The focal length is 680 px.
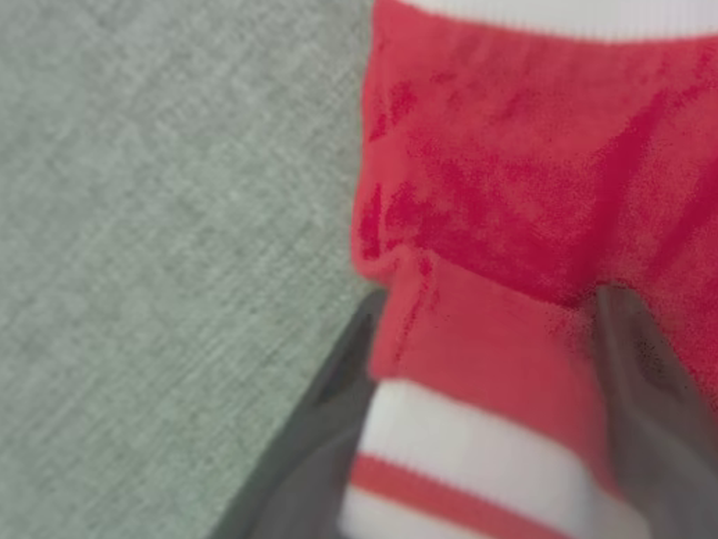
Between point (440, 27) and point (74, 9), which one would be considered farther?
point (74, 9)

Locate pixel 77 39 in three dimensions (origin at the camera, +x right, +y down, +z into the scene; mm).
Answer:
(-40, -34, 110)

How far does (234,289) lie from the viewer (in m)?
0.105

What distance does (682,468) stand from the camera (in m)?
0.067

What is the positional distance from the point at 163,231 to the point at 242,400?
0.027 meters

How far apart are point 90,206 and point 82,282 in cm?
1.2

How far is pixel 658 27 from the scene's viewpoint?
7.8 centimetres

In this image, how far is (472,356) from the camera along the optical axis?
0.272 feet

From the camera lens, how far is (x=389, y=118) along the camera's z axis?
0.303 ft

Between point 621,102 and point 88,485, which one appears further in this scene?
point 88,485

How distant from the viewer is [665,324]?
0.283 ft

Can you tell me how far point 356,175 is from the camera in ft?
0.317

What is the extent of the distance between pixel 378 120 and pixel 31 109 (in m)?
0.054

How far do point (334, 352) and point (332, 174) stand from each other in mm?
26

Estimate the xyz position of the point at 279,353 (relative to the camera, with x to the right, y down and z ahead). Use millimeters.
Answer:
(-11, 12, 104)

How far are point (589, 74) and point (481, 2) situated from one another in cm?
1.7

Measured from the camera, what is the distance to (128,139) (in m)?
0.108

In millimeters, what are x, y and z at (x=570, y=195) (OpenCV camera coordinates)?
(27, -10, 85)

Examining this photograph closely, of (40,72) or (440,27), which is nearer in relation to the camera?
(440,27)

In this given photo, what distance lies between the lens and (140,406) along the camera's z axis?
0.369 ft

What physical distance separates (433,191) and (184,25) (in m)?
0.044
